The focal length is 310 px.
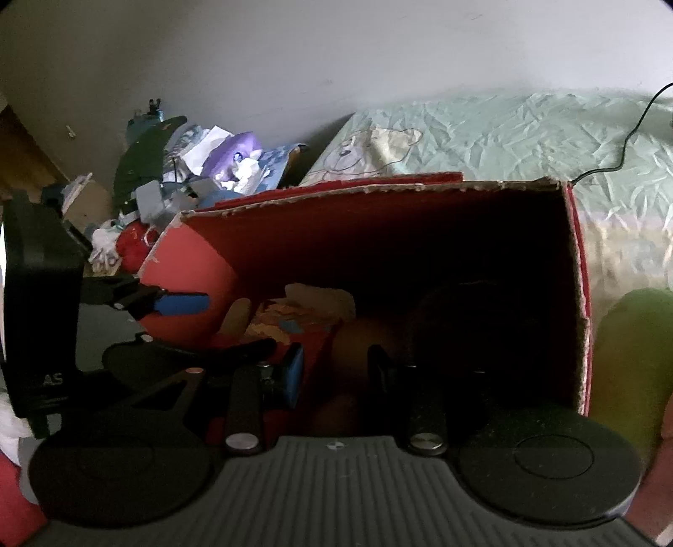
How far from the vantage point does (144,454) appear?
4.5 centimetres

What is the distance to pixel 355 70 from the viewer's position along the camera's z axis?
0.506 meters

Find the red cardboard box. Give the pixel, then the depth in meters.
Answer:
[420,227], 0.168 meters

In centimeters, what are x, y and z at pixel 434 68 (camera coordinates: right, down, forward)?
(17.5, -35.7, 44.2)

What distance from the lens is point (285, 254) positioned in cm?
25.1

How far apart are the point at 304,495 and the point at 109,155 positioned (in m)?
1.633

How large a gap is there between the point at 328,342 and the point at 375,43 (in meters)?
0.516

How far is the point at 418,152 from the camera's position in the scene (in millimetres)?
394

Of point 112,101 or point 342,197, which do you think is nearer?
point 342,197

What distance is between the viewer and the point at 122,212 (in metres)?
0.649

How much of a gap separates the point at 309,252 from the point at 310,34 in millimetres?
498

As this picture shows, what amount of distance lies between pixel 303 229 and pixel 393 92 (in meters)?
0.458

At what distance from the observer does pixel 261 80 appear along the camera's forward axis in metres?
0.598

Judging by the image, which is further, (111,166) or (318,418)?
(111,166)

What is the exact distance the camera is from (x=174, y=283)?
26.0 cm

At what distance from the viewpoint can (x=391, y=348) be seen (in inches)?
7.41

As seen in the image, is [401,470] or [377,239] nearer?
[401,470]

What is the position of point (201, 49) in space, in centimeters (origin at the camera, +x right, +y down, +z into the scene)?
(-32.0, -53.5, 55.6)
